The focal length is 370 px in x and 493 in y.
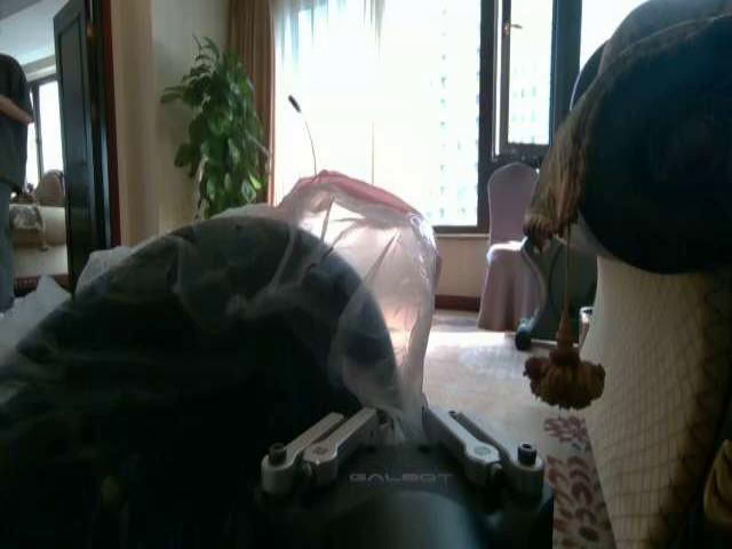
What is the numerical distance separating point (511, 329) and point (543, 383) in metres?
2.011

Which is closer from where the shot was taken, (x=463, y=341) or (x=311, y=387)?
(x=311, y=387)

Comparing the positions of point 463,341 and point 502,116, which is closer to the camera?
point 463,341

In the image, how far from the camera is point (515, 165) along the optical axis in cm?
284.6

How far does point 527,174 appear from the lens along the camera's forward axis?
2774 millimetres

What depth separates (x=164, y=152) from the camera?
307.5 centimetres

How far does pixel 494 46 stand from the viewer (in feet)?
9.838

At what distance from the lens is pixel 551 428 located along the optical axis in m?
1.184

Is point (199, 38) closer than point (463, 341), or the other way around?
point (463, 341)

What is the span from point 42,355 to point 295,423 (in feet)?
0.389

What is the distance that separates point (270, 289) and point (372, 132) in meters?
3.177

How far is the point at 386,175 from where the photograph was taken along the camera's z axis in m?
3.268

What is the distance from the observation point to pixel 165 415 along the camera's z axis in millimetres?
178

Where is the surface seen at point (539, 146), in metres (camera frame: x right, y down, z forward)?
(1.317, -0.783, 2.854)

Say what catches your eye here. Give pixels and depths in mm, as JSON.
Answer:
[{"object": "bunched whitish bag", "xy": [378, 263], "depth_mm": 207}, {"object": "trash bin", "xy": [172, 366], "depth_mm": 182}]

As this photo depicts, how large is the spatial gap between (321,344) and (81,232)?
3970mm

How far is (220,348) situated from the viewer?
7.29 inches

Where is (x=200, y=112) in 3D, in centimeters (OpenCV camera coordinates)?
(-134.0, -101.8, 296.5)
